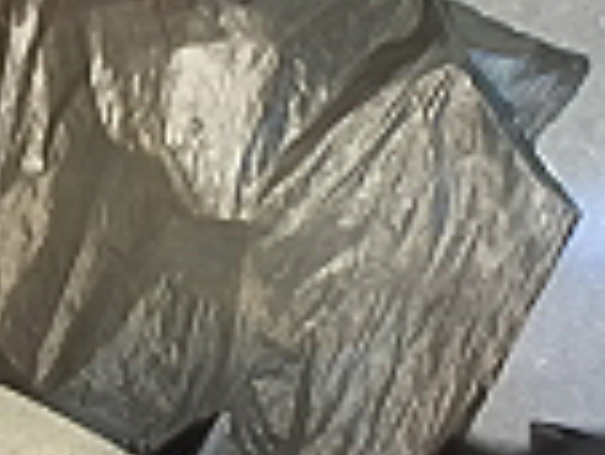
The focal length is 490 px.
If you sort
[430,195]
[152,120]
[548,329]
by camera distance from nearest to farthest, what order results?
[152,120]
[430,195]
[548,329]

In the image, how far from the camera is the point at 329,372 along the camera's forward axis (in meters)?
0.152

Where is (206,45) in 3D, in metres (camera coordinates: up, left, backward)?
(0.053, 0.028, -0.139)

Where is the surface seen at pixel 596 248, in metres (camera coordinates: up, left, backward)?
(-0.025, -0.346, -0.577)

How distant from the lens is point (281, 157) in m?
0.144

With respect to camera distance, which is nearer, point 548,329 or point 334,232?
point 334,232

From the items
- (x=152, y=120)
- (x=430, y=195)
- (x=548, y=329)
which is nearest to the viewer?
(x=152, y=120)

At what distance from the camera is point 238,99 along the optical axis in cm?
14.0

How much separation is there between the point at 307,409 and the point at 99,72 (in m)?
0.120

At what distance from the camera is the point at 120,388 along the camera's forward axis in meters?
0.173

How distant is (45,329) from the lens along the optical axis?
0.167 metres

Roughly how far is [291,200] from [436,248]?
0.206 ft

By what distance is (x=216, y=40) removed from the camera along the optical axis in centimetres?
13.9

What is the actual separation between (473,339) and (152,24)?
140 mm

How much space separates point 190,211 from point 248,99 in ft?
0.145

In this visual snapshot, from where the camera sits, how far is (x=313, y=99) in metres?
0.143

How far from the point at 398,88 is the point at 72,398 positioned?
0.154 m

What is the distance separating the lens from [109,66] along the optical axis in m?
0.139

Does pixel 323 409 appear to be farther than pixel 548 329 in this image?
No

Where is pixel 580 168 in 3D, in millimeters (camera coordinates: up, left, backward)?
(69, -323, -568)

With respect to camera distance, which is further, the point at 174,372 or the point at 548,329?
the point at 548,329

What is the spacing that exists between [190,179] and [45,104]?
6.0 cm

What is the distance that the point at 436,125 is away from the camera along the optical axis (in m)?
0.147
